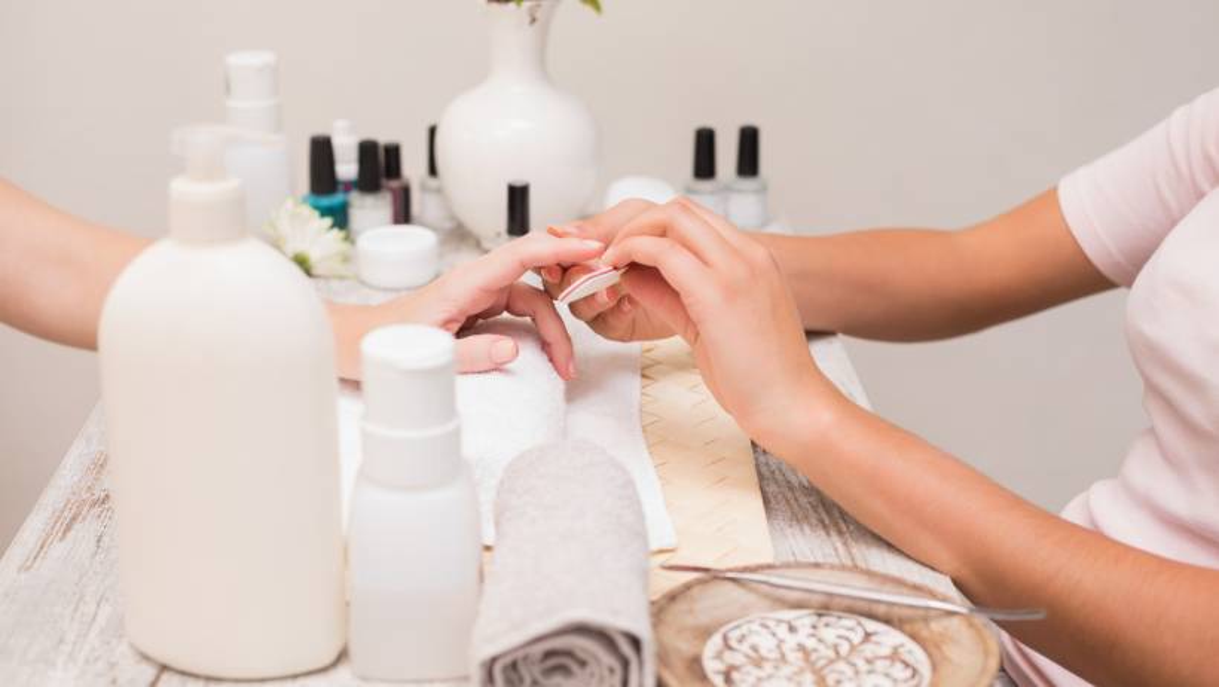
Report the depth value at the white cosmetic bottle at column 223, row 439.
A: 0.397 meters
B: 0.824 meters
B
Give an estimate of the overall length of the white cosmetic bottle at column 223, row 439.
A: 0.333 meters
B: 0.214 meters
B
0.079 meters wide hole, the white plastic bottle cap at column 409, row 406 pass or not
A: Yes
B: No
A
